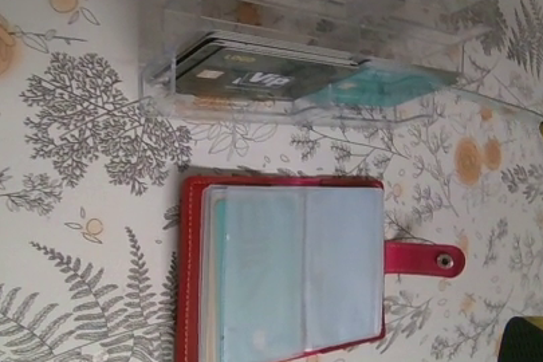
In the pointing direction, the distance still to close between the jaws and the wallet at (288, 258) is 166 mm.
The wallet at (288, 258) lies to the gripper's right.
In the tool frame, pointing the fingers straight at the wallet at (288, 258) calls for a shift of 27 mm right and 107 mm down.
